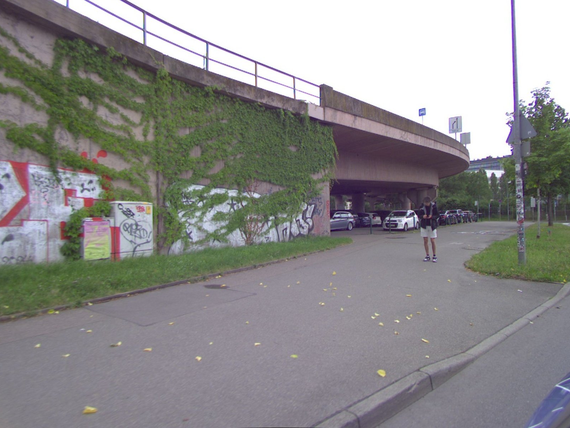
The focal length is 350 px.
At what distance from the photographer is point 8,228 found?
693cm

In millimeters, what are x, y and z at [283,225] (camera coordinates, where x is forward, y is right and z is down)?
(14793, -72, 476)

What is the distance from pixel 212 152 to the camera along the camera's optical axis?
11.9 m

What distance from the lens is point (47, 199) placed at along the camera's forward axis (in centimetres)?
767

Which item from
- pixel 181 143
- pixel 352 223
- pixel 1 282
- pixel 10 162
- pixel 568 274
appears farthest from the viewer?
pixel 352 223

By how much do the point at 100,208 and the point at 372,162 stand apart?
23534 mm

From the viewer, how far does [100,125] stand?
8739 mm

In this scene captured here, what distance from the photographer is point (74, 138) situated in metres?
8.17

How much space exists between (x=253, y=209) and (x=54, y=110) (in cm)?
721

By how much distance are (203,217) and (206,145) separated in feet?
7.51

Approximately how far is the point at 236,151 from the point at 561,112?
88.0 feet

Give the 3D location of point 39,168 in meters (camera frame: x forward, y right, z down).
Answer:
(7.48, -5.23, -0.93)

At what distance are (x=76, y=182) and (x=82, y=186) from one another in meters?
0.16

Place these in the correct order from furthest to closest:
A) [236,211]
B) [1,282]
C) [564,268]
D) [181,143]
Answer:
[236,211]
[181,143]
[564,268]
[1,282]

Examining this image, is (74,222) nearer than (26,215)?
No

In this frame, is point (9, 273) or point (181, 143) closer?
point (9, 273)

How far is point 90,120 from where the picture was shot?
8494 millimetres

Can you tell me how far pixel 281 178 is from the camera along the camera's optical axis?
14.6 m

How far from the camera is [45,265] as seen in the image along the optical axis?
682 cm

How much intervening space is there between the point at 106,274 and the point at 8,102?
386 centimetres

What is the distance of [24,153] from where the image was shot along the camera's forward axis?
7.22 metres

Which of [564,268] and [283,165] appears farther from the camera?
[283,165]

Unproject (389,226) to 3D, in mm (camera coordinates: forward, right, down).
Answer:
(24861, 7302, 850)
